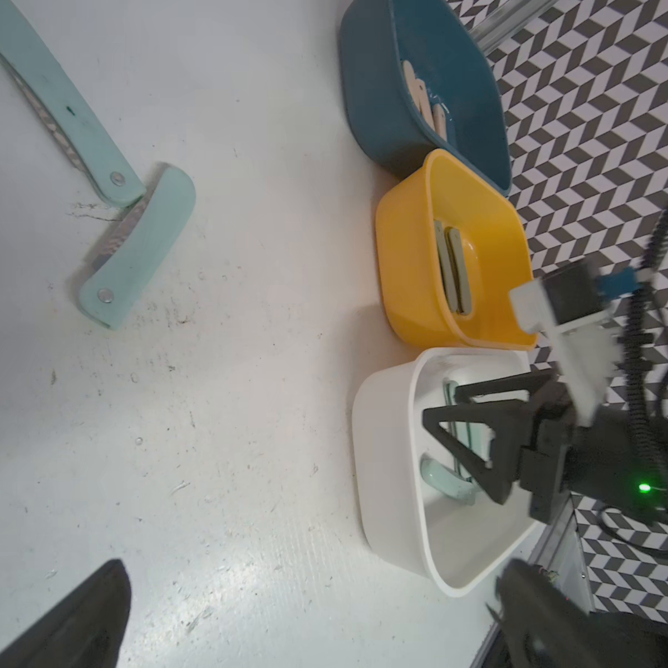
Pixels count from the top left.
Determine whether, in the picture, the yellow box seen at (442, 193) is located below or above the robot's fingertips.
Above.
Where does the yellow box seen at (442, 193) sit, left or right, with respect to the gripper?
right
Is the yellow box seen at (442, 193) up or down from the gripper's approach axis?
Up.
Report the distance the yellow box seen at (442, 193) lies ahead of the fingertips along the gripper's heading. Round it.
Approximately 37 cm.
